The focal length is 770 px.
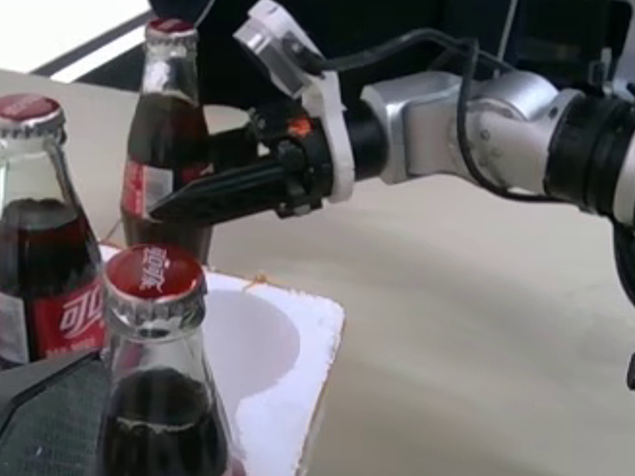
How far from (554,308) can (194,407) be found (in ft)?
1.230

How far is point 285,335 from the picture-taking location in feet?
1.067

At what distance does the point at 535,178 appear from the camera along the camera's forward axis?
0.418 m

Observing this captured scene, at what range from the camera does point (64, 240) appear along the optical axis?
301 mm

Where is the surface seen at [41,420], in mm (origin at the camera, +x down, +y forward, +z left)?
(19, 77, 28)

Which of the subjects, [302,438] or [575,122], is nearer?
[302,438]

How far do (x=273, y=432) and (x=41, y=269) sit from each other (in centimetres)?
11.0

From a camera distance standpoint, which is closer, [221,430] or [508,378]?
[221,430]

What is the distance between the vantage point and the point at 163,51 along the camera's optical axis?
15.89 inches

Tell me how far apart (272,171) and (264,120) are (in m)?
0.034

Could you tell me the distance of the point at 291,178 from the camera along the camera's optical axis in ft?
1.359

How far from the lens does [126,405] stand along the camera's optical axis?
21.2cm

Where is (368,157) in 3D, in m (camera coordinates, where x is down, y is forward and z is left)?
(-0.043, 0.427, -0.027)

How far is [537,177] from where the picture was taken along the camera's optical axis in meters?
0.417

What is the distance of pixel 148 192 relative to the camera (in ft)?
1.389

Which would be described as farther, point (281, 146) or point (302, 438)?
point (281, 146)

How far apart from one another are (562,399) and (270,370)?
219 millimetres

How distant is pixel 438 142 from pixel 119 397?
0.273 m

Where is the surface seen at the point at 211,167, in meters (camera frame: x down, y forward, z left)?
(-0.039, 0.434, 0.059)

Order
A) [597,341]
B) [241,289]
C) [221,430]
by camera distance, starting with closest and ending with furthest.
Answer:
[221,430] → [241,289] → [597,341]

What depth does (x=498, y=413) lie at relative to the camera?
0.431 metres

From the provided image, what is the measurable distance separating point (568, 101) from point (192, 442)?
11.31 inches

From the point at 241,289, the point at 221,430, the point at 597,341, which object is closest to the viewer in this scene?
the point at 221,430
